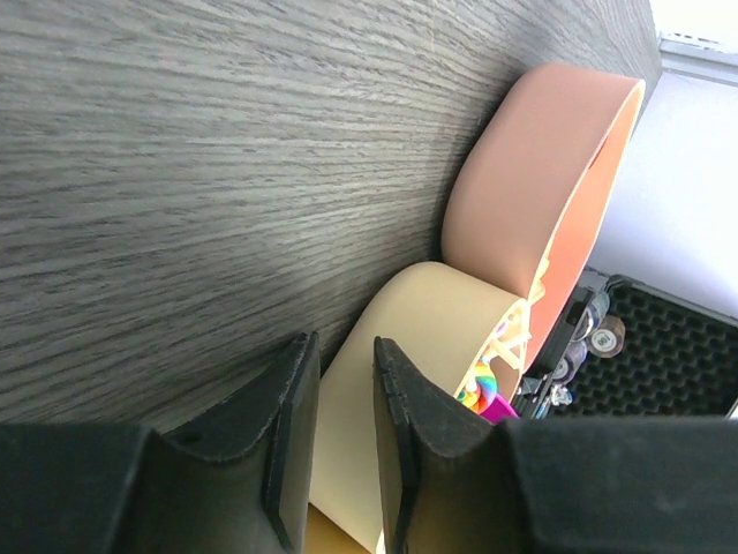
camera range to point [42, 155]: 6 centimeters
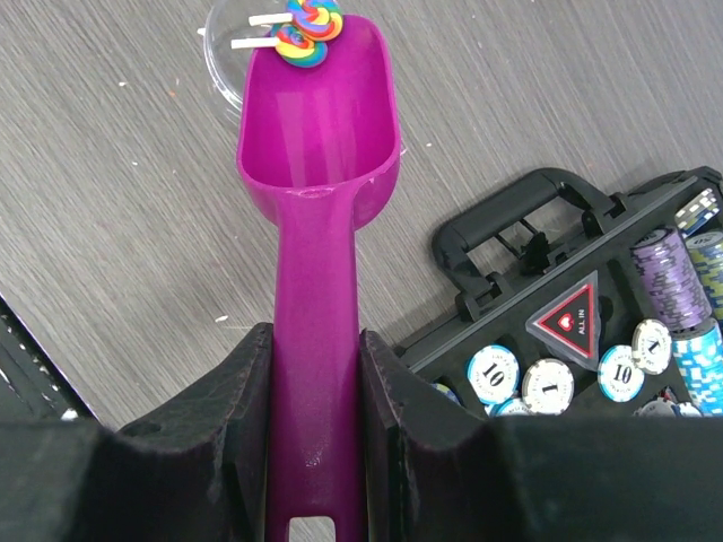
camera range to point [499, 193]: 37 centimeters
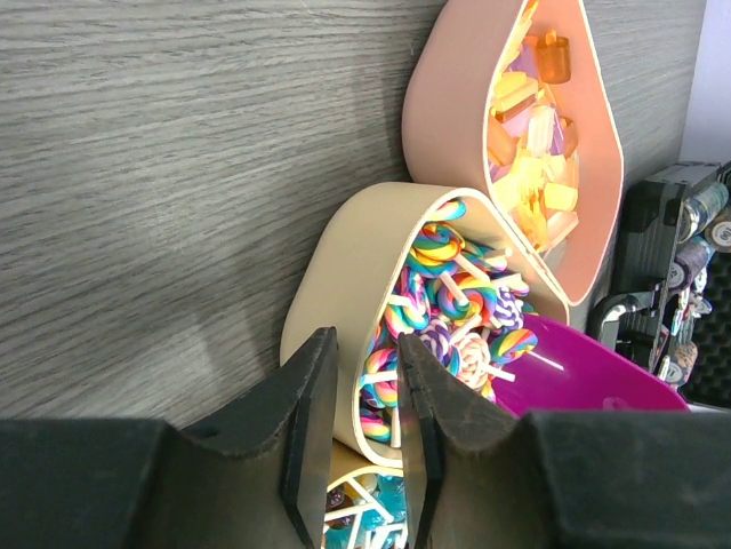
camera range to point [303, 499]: 7 centimeters
